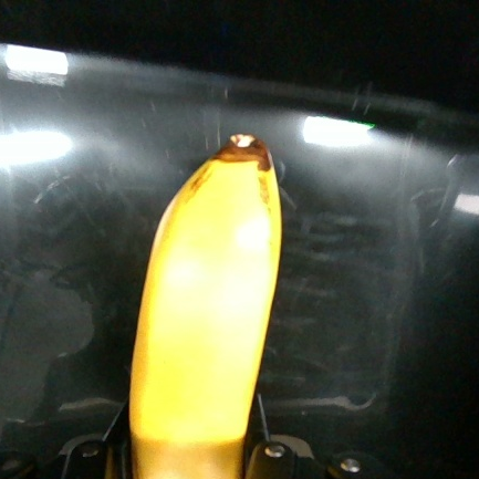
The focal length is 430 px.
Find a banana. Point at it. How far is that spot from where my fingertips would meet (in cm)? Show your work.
Where the fingertips would meet: pixel (193, 432), depth ≈ 16.4 cm
Banana: pixel (206, 332), depth ≈ 11.0 cm
Ahead = object depth − fingertip depth = 11.0 − 16.4 = -5.4 cm
Right of the fingertips ≈ 0.7 cm
Down from the fingertips ≈ -4.6 cm
Total distance = √(ahead² + right² + down²) = √((-5.4)² + 0.7² + (-4.6)²) = 7.1 cm
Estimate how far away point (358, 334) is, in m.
0.166
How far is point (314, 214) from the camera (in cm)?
15.5
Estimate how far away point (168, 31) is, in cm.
14.1
